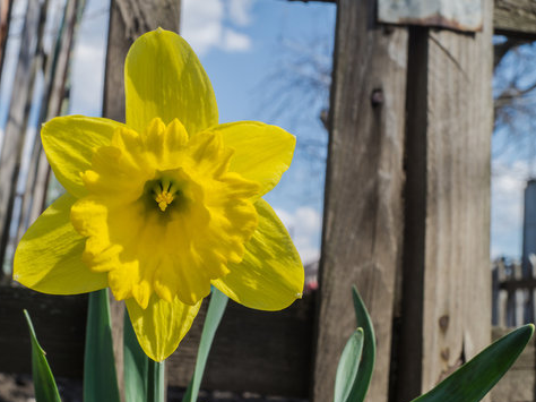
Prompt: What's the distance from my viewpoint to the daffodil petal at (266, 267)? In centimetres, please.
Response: 23.4 cm

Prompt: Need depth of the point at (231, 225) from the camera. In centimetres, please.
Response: 23.0 cm

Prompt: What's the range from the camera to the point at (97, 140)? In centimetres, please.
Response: 23.4 cm

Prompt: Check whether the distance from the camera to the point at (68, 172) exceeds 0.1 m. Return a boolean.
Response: true

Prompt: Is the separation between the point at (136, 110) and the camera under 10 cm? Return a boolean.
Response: false

